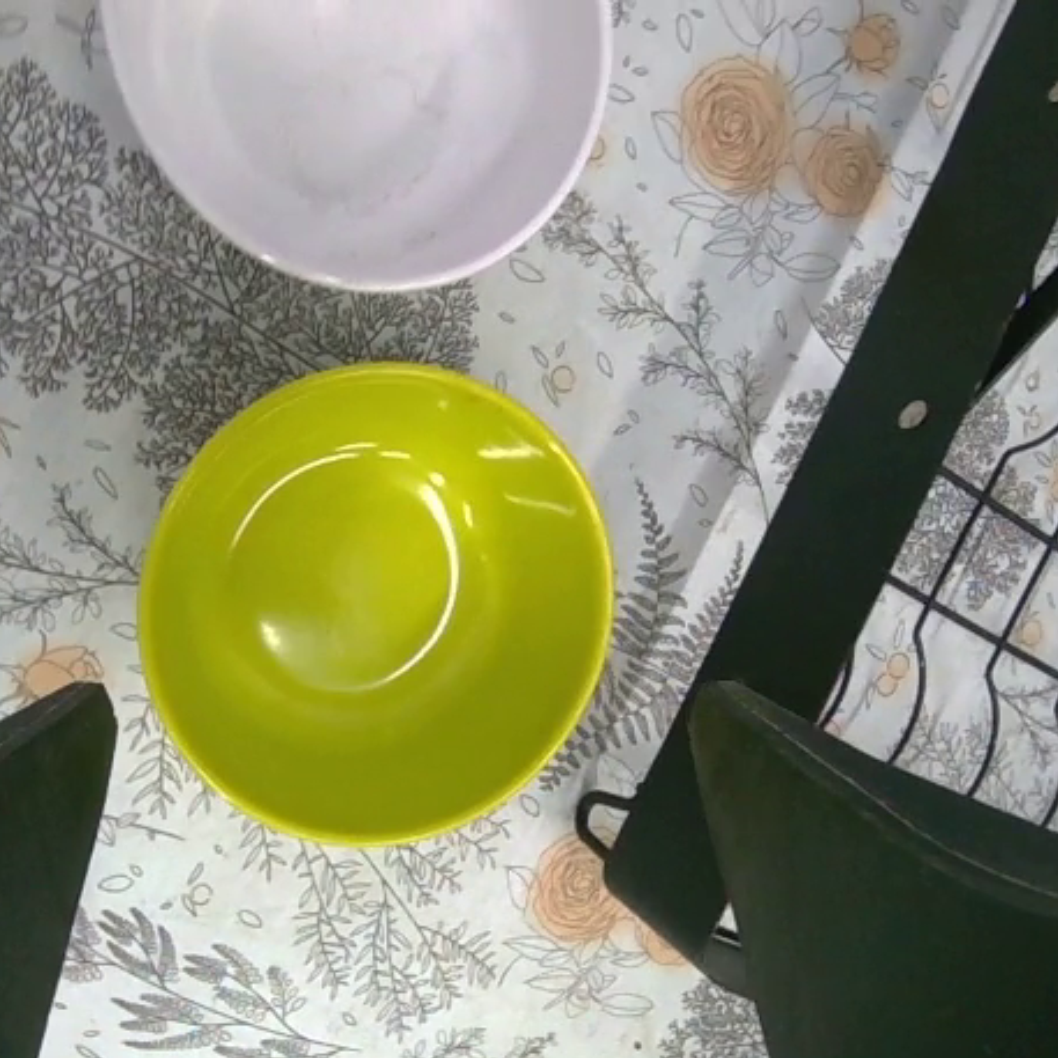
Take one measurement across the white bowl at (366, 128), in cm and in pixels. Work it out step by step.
Actual size ≈ 9.8 cm
Opposite edges: (147, 145), (591, 145)
Apparent size = 591 - 147 = 444 px
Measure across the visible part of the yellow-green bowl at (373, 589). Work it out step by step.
Actual size ≈ 11.5 cm
Opposite edges: (204, 776), (549, 430)
Apparent size = sqrt((549 - 204)^2 + (776 - 430)^2) = 489 px
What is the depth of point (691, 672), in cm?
31.9
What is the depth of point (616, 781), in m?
0.316
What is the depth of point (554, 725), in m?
0.248
